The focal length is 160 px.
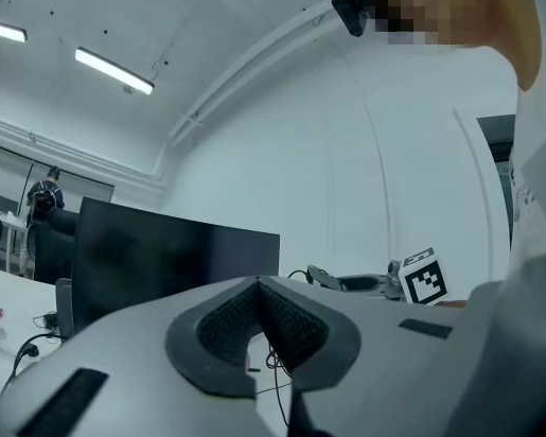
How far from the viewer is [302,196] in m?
1.07

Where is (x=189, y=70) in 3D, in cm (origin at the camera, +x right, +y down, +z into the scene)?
(-120.1, -214.6, 156.6)

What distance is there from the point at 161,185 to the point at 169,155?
646 mm

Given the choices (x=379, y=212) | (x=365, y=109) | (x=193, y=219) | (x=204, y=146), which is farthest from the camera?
(x=204, y=146)

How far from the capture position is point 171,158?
110.66 inches

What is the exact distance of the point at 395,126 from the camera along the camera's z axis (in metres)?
0.73

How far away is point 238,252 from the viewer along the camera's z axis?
47.4cm

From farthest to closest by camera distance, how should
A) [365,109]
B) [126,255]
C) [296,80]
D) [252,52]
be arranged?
[296,80]
[252,52]
[365,109]
[126,255]

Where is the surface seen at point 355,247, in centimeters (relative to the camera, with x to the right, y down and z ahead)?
(44.2, 16.2, 82.0)

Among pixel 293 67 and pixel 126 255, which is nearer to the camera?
pixel 126 255

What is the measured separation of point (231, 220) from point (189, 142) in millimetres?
2392

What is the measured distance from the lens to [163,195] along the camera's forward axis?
9.637ft

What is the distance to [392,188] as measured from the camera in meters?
0.73

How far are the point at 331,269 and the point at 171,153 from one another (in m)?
3.50

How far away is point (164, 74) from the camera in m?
1.53

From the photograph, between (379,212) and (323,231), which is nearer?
(379,212)

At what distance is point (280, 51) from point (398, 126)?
4.003 feet

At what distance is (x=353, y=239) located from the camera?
2.730 ft

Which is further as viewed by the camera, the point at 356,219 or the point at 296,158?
the point at 296,158

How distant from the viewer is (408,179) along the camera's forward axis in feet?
2.24

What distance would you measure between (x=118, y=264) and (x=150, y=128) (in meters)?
3.46

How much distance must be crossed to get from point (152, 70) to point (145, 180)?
198.0 cm

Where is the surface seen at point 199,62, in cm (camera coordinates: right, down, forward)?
(-99.2, -216.6, 147.1)
